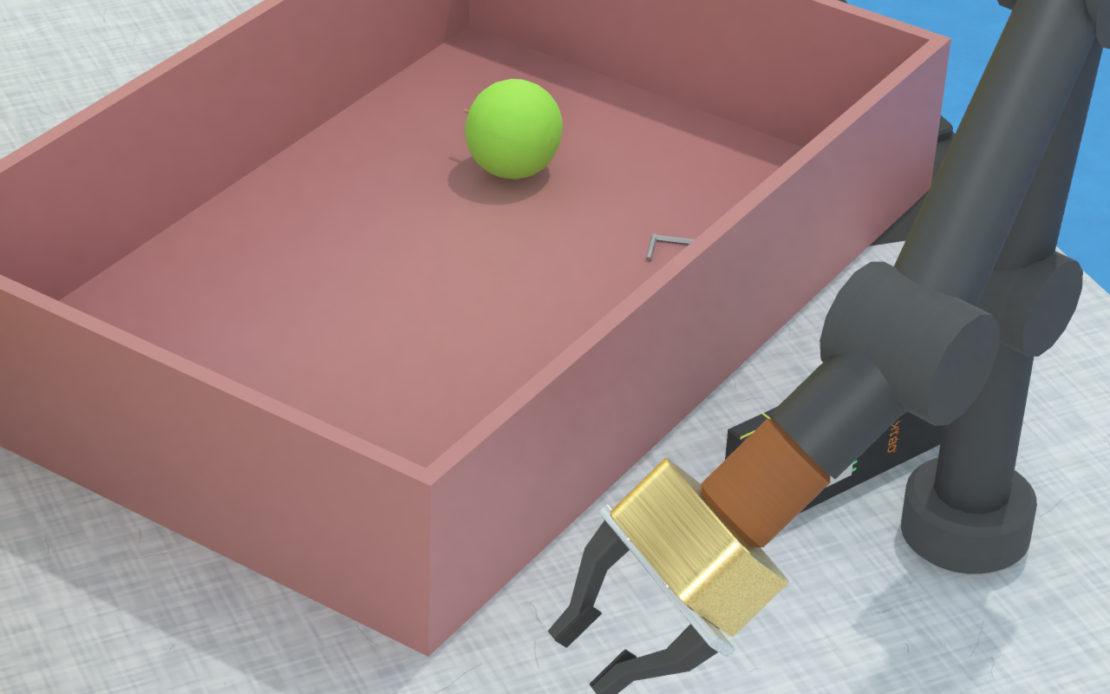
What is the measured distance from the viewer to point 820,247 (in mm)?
1754

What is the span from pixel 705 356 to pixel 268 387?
27.1cm

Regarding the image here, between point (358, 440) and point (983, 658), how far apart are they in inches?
14.51

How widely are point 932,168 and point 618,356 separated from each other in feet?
1.38

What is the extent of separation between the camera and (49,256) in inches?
67.36

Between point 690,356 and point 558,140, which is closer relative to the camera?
point 690,356

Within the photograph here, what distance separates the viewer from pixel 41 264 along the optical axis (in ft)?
5.60

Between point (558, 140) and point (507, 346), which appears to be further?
point (558, 140)

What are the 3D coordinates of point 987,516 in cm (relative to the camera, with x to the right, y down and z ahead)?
(24.7, 9.7, 154.0)

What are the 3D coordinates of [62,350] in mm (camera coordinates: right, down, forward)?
(-280, 2, 1534)

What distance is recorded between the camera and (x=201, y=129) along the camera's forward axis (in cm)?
180.2

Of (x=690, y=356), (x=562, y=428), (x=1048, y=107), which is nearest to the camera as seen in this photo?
(x=1048, y=107)

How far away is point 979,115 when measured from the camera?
1.31 metres

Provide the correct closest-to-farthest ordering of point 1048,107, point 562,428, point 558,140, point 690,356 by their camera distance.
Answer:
point 1048,107 → point 562,428 → point 690,356 → point 558,140

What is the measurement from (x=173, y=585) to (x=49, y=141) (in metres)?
0.32

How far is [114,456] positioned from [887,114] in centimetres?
56.3

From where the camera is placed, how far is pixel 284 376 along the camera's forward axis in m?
1.68

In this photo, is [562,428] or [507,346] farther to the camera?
[507,346]

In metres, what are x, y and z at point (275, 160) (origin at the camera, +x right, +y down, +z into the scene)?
(-0.196, -0.131, 1.884)

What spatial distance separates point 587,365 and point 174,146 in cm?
40.5

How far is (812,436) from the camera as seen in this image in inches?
49.37

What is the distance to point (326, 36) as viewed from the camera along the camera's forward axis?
74.39 inches

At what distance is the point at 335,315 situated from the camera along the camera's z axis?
1.73m
